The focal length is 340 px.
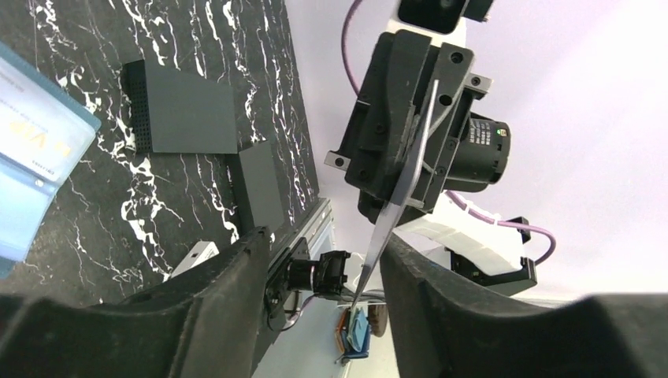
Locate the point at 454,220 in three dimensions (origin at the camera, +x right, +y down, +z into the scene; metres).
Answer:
(0.142, 0.031, 0.382)

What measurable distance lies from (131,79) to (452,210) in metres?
0.38

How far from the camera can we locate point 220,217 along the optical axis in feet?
1.68

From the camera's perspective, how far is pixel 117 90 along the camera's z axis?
14.00 inches

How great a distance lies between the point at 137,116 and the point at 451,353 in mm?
399

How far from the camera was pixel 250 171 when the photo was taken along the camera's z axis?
1.790ft

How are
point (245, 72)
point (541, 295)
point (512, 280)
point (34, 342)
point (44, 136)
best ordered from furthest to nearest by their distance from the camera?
point (541, 295)
point (245, 72)
point (512, 280)
point (44, 136)
point (34, 342)

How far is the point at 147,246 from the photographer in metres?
0.39

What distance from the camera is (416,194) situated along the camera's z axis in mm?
209

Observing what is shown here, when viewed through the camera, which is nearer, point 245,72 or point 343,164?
point 343,164

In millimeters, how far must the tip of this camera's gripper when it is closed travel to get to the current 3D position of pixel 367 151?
73

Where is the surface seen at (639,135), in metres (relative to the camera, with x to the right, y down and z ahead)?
(0.598, -0.108, 0.646)

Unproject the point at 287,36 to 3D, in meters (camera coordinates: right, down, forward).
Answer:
(-0.088, -0.343, 0.747)

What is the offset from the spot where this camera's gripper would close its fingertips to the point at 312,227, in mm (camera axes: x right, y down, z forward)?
(-36, 70, 687)

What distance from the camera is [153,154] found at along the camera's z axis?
39.8 cm

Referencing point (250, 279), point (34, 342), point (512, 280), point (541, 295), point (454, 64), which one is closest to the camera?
point (34, 342)

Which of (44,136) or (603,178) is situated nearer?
(44,136)

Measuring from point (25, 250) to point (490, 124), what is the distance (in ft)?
1.25

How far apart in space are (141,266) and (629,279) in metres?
0.98

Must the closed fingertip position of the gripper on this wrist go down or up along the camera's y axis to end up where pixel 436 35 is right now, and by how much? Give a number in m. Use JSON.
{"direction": "up", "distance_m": 0.124}

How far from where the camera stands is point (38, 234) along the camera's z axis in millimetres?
283

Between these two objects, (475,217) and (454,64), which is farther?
(475,217)

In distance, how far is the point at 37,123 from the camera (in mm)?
273

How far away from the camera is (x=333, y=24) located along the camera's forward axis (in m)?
0.75

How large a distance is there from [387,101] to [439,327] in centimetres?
13.5

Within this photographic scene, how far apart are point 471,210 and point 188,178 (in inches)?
14.18

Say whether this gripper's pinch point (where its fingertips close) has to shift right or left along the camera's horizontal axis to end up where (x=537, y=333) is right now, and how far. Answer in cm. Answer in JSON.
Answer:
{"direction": "right", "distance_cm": 2.9}
